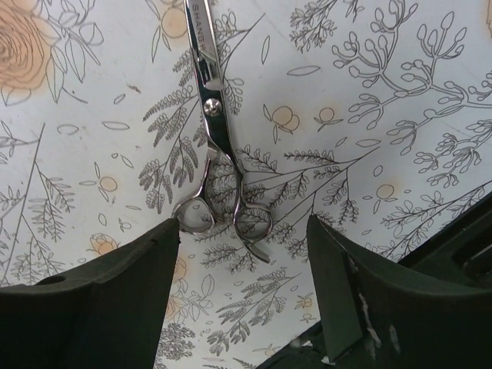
gripper tip distance to the scissors at (198, 18): 9.4 centimeters
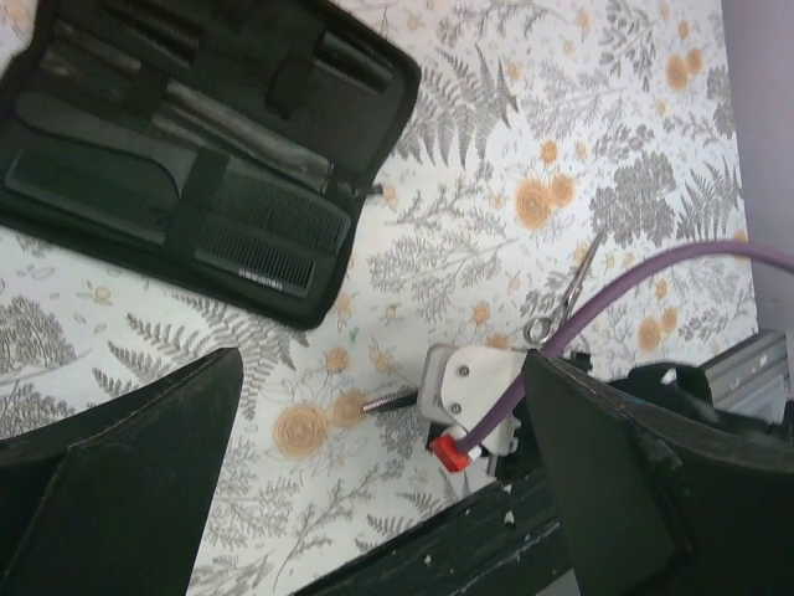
gripper tip distance to the black case at (252, 230): 20.8 centimeters
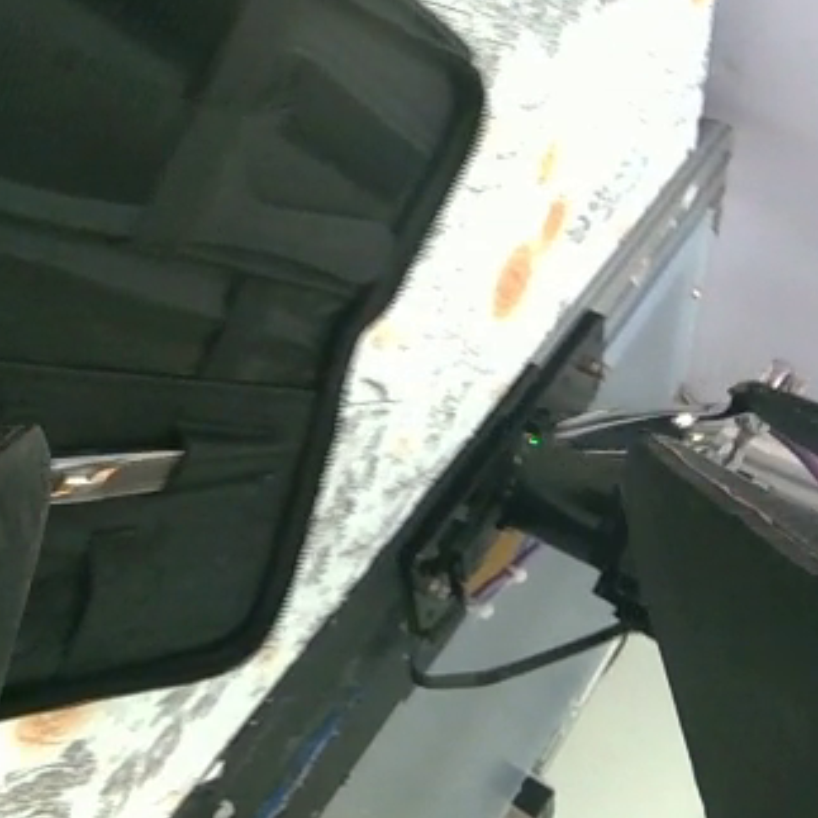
gripper tip distance to the scissors: 11.8 centimeters
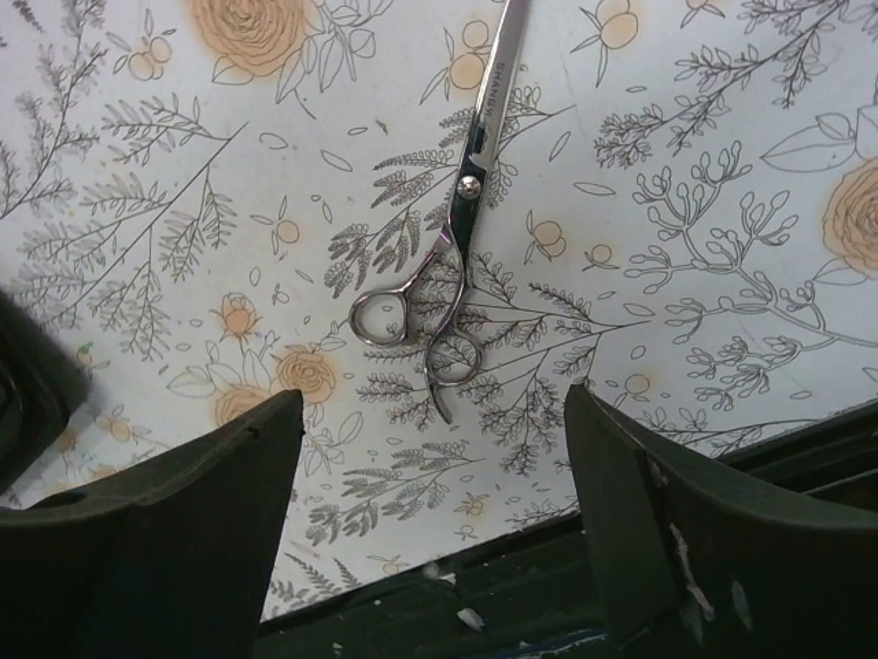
gripper tip distance to the scissors: 9.8 centimeters
